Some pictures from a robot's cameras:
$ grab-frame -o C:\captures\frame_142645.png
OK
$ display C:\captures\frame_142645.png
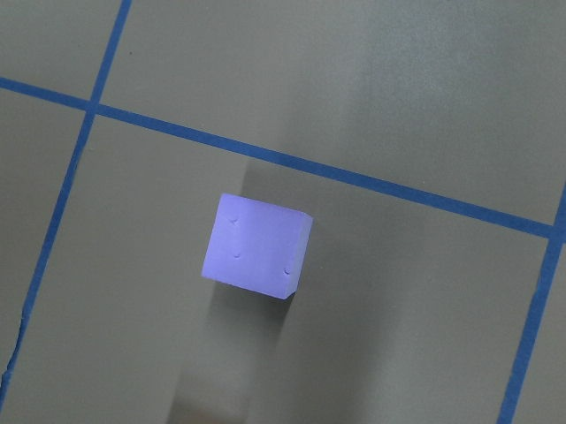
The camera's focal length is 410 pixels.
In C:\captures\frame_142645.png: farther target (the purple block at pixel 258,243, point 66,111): point 66,111
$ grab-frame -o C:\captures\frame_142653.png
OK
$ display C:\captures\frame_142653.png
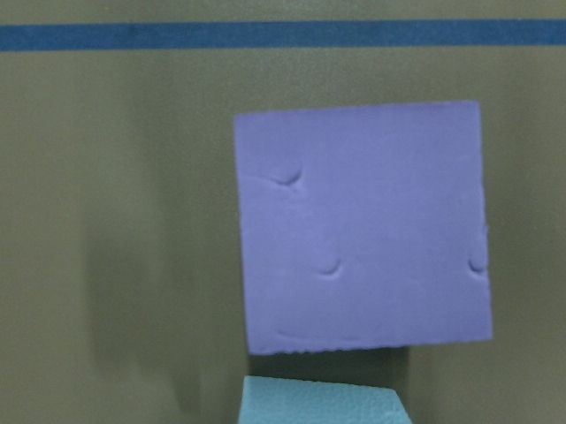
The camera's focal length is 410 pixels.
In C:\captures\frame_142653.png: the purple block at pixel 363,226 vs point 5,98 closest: the purple block at pixel 363,226
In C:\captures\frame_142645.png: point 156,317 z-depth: 13.8 inches
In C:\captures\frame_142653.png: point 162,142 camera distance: 6.3 inches
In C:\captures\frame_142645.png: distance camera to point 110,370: 13.9 inches
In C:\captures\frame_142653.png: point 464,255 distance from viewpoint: 4.0 inches
